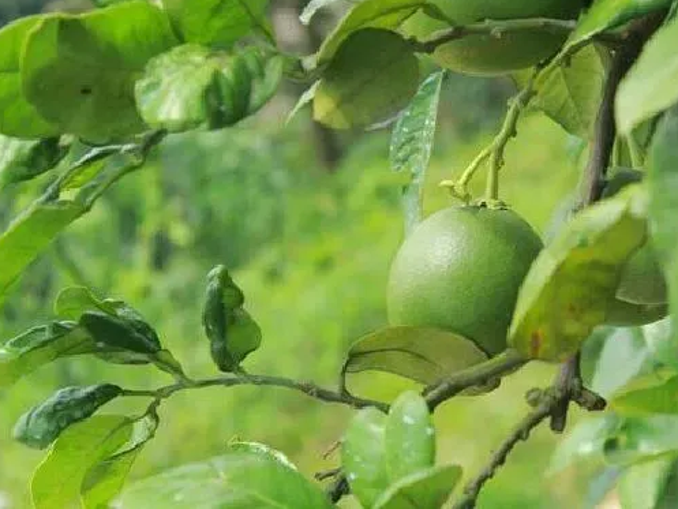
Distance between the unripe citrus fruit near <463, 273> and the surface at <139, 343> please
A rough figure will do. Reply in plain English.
About 15 centimetres, straight-line.

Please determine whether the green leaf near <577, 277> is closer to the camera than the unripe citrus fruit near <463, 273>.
Yes

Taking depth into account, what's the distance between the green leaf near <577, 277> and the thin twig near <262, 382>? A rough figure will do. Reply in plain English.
23 centimetres

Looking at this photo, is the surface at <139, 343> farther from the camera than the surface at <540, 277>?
Yes

